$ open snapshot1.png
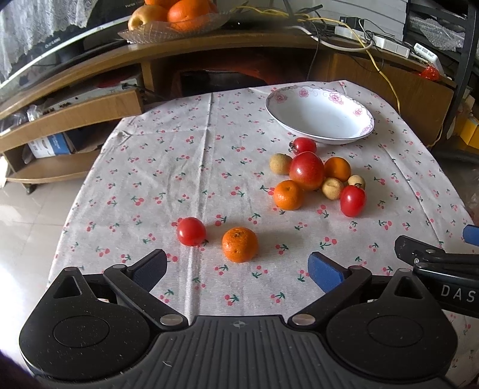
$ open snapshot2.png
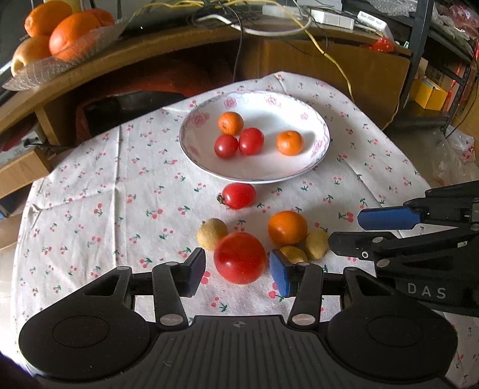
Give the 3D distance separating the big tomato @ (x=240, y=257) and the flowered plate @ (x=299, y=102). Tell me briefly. ~244 mm
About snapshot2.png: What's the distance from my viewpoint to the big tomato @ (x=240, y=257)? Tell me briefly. Its depth is about 148 mm.
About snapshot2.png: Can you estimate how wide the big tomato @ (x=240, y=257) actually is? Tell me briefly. Close to 37 mm.
